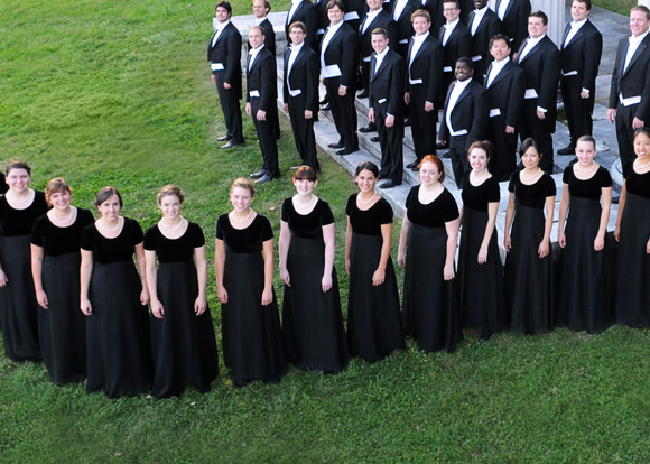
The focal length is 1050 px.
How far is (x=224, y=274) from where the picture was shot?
683 centimetres

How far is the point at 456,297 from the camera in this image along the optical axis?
283 inches

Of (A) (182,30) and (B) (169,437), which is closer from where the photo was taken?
(B) (169,437)

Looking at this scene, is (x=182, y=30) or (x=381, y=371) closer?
(x=381, y=371)

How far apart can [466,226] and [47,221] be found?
8.91 feet

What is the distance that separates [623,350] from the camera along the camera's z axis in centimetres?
715

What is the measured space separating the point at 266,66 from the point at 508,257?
149 inches

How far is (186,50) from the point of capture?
15.2 meters

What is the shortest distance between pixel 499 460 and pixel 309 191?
2032 millimetres

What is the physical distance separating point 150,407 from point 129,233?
1.18 m

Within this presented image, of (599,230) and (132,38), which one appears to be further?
(132,38)

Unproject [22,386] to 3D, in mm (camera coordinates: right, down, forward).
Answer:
(-2019, 1028, 7407)

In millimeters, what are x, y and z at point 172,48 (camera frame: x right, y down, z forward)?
(-2213, -2669, 15385)

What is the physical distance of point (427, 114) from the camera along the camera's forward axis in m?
9.74

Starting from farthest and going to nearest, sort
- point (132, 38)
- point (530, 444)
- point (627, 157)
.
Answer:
point (132, 38)
point (627, 157)
point (530, 444)

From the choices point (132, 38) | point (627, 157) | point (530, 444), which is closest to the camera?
point (530, 444)

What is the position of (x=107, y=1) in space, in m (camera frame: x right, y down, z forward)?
(-3.70, -3.94, 18.12)

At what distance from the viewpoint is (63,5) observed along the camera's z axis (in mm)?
18127

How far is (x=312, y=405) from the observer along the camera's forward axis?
687 centimetres

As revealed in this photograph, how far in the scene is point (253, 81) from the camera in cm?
1021

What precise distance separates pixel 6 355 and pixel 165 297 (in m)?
1.67

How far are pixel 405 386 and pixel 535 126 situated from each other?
3.40m

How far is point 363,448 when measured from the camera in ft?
21.1
